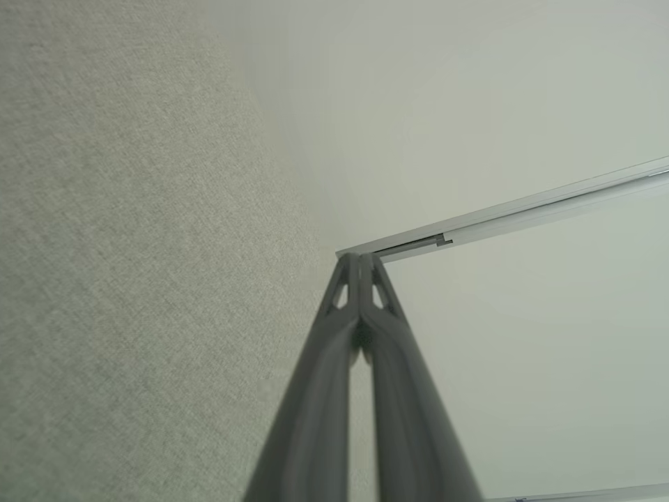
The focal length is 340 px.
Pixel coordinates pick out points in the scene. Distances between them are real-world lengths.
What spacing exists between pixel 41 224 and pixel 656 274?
2.818ft

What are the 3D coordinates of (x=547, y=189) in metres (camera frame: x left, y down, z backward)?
(-0.418, -0.121, -0.628)

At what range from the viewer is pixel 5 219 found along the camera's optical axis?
0.138 meters

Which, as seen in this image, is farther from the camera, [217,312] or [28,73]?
[217,312]

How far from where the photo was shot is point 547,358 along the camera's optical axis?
738 mm

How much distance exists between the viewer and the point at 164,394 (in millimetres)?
178

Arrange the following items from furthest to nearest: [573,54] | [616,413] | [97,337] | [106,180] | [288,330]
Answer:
[616,413], [573,54], [288,330], [106,180], [97,337]

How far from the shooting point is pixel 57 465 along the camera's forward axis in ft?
0.443

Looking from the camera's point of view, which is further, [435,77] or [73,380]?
[435,77]

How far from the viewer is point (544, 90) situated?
0.551 metres

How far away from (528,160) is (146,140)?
635mm

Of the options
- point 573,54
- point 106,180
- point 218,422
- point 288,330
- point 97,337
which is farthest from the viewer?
point 573,54

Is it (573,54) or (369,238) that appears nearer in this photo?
(573,54)

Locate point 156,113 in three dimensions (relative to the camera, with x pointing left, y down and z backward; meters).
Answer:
(0.113, -0.088, -0.224)

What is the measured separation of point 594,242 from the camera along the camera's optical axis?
2.039 ft

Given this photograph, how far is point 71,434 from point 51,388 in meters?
0.020

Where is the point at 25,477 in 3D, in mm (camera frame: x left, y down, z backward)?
(110, 81, -126)

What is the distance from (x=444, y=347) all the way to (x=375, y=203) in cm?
41.1

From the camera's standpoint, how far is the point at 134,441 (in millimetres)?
161

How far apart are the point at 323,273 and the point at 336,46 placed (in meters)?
0.441

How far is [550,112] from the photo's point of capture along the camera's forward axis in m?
0.564

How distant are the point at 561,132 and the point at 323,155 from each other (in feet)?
1.482

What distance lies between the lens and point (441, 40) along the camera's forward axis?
0.551 meters
